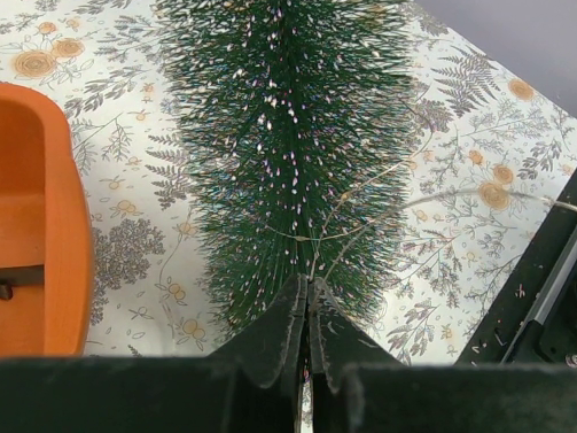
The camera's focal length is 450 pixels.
[INFO] lens-to-pixel (201, 261) distance: 41.0 cm.
[INFO] nearer of pixel (298, 122) and pixel (336, 277): Pixel (298, 122).
[INFO] camera-to-pixel (101, 28) distance: 53.3 cm.
